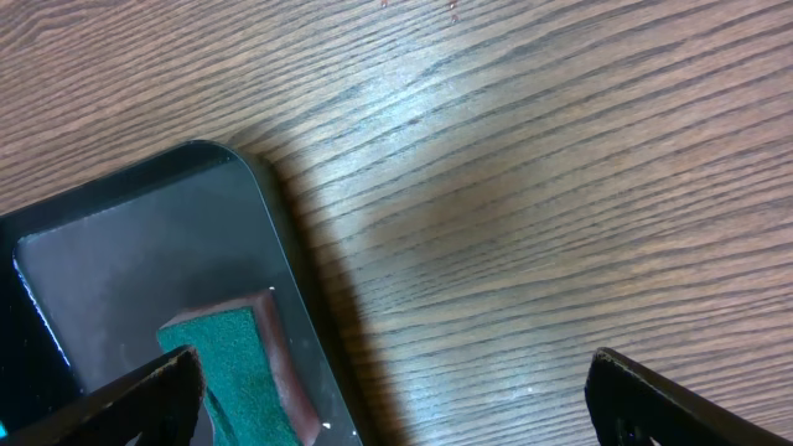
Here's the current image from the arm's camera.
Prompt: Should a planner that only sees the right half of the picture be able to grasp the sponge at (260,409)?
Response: no

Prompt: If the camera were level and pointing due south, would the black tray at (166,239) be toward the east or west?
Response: east

